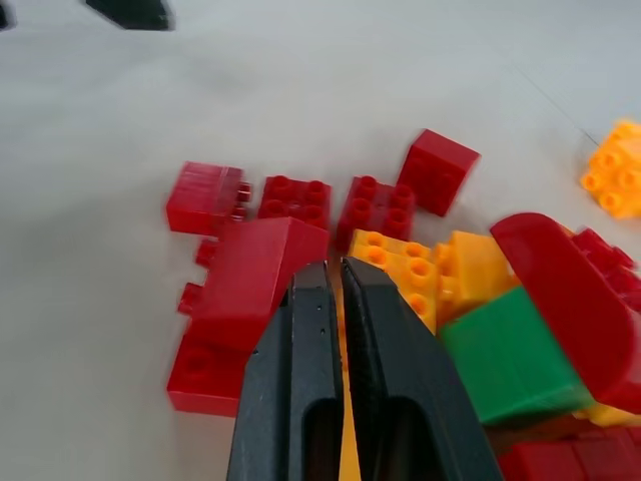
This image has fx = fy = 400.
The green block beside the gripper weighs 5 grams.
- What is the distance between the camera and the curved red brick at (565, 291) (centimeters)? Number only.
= 11.0
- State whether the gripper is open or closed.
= The gripper looks closed or nearly closed, with its two fingers almost touching.
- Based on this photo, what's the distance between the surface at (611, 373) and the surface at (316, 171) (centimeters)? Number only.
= 15.4
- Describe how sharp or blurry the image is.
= The image is somewhat soft and blurry overall.
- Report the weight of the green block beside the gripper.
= The green block beside the gripper weighs 5 grams.
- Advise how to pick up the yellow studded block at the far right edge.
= Grip it by opposite flat sides.
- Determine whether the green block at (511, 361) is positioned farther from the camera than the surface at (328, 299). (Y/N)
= Y
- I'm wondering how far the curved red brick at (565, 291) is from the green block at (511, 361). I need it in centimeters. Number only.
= 2.6
